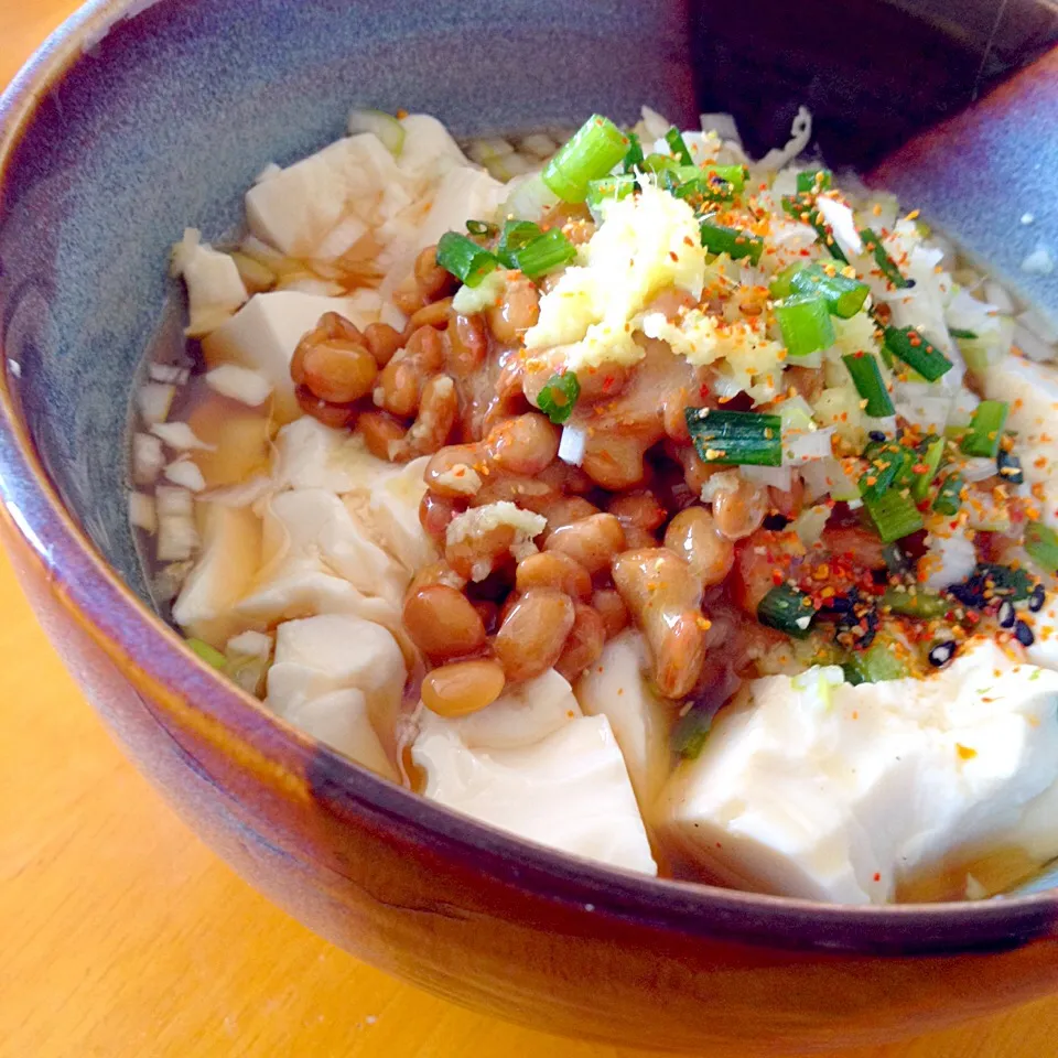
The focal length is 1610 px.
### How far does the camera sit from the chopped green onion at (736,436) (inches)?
7.4 in

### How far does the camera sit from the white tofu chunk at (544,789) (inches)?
6.8 in

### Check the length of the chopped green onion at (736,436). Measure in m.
0.011 m

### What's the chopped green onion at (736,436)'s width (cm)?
0.6 cm

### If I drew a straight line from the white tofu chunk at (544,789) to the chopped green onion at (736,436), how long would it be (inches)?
1.8 in

